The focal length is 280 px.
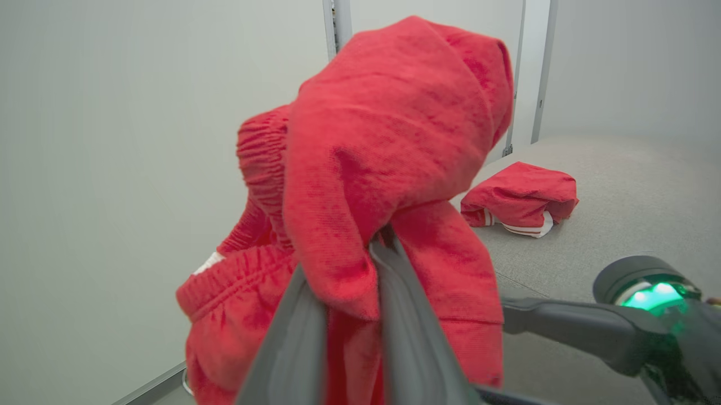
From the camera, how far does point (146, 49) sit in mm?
441

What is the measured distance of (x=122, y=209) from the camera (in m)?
0.478

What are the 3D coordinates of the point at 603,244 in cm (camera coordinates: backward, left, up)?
(-41.6, -37.8, -7.9)

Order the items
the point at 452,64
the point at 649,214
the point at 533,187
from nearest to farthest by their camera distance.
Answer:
the point at 452,64, the point at 533,187, the point at 649,214

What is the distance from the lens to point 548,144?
0.927 metres

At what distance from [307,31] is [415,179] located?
65.5 centimetres

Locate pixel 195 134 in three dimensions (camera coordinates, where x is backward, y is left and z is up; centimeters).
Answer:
(-52.5, 31.9, 11.5)

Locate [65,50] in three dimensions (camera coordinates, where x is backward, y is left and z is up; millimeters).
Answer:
(-377, 436, 213)

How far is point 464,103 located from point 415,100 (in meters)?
0.019

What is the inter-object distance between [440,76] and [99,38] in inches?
22.16

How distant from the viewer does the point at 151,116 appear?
0.471 metres

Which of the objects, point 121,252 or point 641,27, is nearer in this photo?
point 121,252

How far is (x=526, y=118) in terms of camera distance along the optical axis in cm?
121.3

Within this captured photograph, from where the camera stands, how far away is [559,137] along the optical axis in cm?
100.7

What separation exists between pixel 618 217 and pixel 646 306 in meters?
0.485

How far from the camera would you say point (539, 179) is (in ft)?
1.432

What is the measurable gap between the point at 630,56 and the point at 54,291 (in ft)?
5.374

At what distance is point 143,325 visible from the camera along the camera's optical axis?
549 mm

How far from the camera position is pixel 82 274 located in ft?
1.513

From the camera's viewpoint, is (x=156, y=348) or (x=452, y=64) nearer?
(x=452, y=64)

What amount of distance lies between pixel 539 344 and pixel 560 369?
1.40 inches

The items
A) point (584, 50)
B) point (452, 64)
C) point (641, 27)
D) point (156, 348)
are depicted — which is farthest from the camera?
point (584, 50)

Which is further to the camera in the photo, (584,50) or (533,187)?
(584,50)
